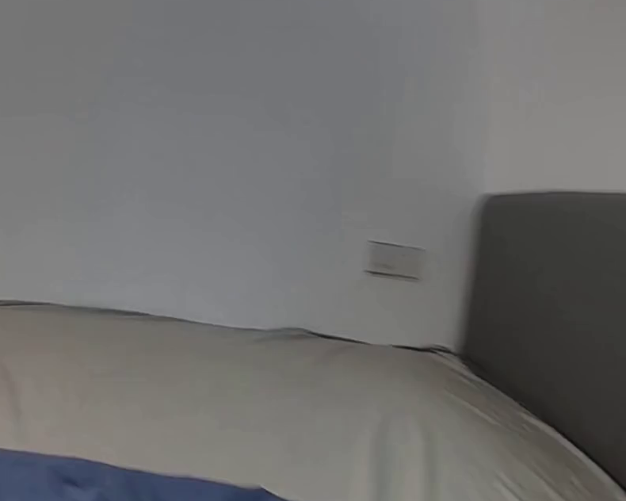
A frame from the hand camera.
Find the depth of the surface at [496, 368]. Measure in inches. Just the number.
46.2
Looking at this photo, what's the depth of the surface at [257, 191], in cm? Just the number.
133.7
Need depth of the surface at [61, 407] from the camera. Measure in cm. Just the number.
59.0
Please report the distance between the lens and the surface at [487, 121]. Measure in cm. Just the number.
144.6
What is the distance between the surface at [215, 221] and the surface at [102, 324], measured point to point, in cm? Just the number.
44.8
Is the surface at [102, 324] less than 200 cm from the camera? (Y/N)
Y
